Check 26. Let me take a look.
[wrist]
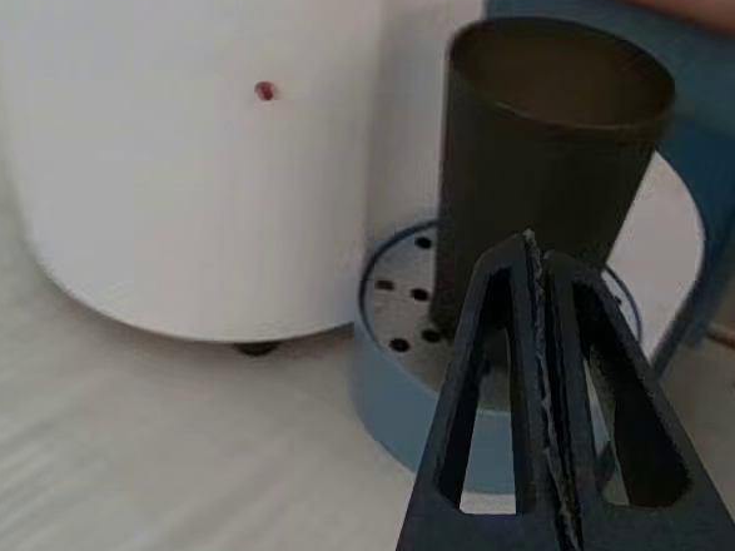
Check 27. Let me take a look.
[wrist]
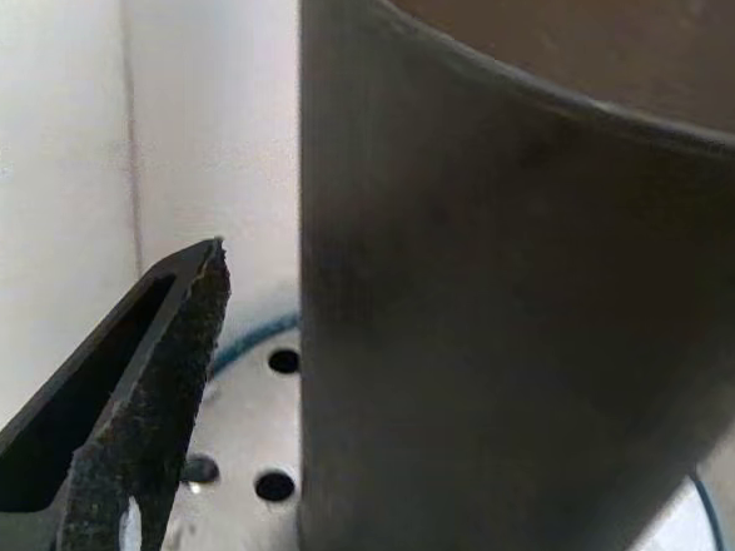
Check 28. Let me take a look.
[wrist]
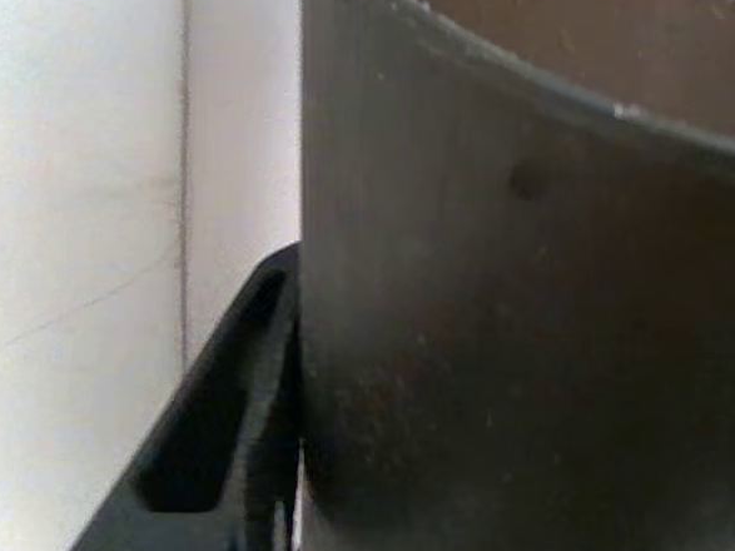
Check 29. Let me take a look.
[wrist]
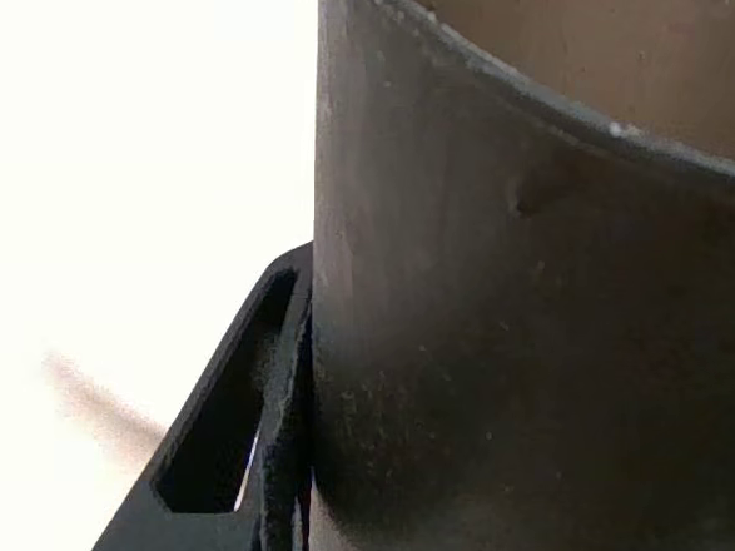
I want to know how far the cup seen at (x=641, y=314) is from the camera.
2.3 inches

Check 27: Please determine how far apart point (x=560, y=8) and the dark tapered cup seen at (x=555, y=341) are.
2.6 inches

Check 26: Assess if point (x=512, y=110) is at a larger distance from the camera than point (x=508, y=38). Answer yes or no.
no

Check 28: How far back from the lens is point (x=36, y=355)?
4.7 inches

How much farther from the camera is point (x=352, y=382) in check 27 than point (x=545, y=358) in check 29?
1.4 inches

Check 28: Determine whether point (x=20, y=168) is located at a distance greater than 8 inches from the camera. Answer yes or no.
no

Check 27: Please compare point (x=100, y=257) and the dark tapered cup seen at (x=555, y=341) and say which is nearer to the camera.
the dark tapered cup seen at (x=555, y=341)

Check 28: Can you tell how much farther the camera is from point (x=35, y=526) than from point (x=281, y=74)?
0.8 inches

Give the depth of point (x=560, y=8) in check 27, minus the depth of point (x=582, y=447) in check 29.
2.1 inches

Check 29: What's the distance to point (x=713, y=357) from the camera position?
2.4 inches

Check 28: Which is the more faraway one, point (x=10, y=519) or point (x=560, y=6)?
point (x=10, y=519)

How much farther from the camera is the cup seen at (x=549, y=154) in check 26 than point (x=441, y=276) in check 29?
6.9 inches

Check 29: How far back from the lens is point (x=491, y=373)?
2.7 inches

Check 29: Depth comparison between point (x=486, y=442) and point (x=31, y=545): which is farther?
point (x=31, y=545)

